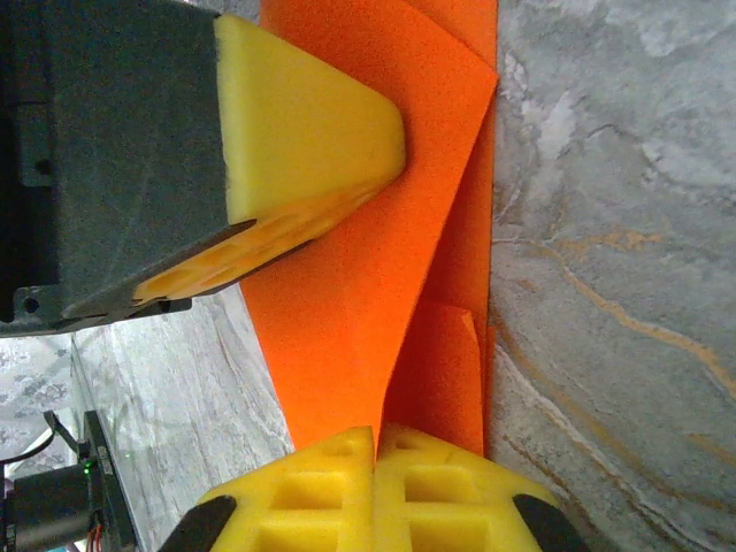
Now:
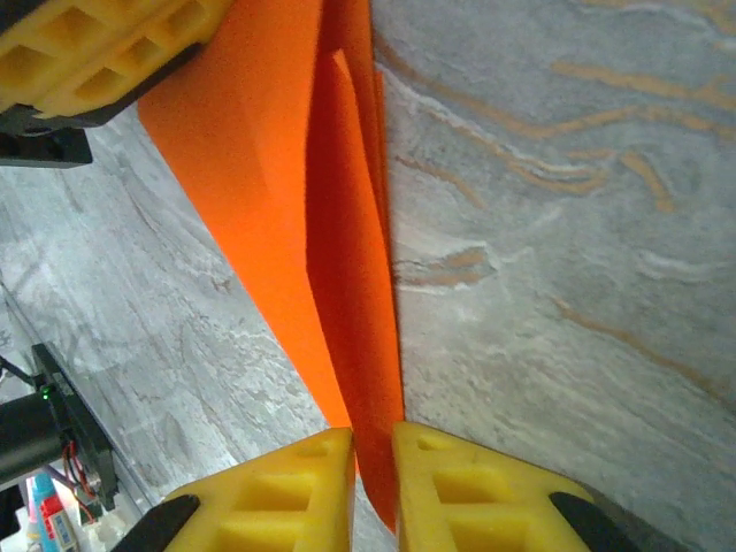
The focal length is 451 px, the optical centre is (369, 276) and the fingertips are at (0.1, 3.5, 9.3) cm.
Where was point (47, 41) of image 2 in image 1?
[196, 264]
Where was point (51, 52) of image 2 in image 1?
[195, 268]
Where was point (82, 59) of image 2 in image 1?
[218, 266]
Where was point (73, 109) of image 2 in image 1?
[193, 292]
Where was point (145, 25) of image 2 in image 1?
[277, 240]
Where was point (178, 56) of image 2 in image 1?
[292, 249]
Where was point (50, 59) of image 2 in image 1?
[192, 271]
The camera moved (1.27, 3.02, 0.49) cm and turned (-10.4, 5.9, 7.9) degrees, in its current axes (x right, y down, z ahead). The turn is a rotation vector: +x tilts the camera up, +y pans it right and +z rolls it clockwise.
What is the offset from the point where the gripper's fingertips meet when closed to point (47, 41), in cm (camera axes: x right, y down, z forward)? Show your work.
Same point in image 1: (196, 264)
Lens distortion: small
Corrected for the turn = (196, 264) rotated by (10.4, -5.9, -7.9) degrees = (131, 208)
Disparity in y = 208 - 41 = 167 px
Pixels from centre = 208 - 276 = -68 px
Depth = (focal length * move down - pixels from centre * move ahead) / disparity = (451 * 3.02 - (-68) * 0.49) / 167 = (1362.02 - (-33.32)) / 167 = 1395.34 / 167 = 8.4 cm
Right of the camera = (x - centre x) * depth / focal length = (47 - 369) * 8.4 / 451 = -6.0 cm
Down from the camera = (y - centre y) * depth / focal length = (41 - 276) * 8.4 / 451 = -4.4 cm
From the fingertips = (right, down, depth) - fingertips = (-6.0, -4.4, 8.4) - (0.1, 3.5, 9.3) = (-6.1, -7.9, -0.9) cm
Between the fingers? no
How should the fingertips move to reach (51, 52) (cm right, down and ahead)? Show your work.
Same point in image 1: (195, 268)
Lens distortion: small
Corrected for the turn = (195, 268) rotated by (10.4, -5.9, -7.9) degrees = (131, 212)
Disparity in y = 212 - 52 = 160 px
Pixels from centre = 212 - 276 = -64 px
Depth = (focal length * move down - pixels from centre * move ahead) / disparity = (451 * 3.02 - (-64) * 0.49) / 160 = (1362.02 - (-31.36)) / 160 = 1393.38 / 160 = 8.7 cm
Right of the camera = (x - centre x) * depth / focal length = (51 - 369) * 8.7 / 451 = -6.1 cm
Down from the camera = (y - centre y) * depth / focal length = (52 - 276) * 8.7 / 451 = -4.3 cm
From the fingertips = (right, down, depth) - fingertips = (-6.1, -4.3, 8.7) - (0.1, 3.5, 9.3) = (-6.2, -7.8, -0.6) cm
Between the fingers? no
